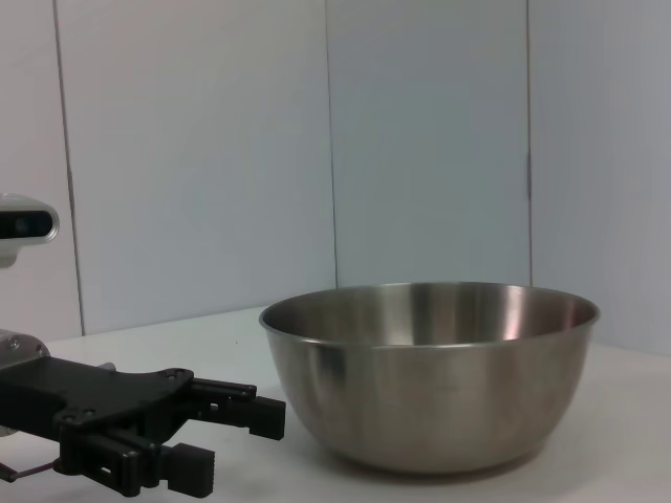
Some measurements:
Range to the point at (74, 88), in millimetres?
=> approximately 775 mm
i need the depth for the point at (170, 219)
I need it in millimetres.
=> approximately 857 mm
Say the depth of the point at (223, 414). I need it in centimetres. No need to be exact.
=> approximately 35 cm
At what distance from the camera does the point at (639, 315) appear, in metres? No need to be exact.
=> approximately 0.62 m
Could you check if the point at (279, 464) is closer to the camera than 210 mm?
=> no
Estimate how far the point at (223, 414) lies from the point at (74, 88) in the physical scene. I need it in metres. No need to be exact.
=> approximately 0.58 m
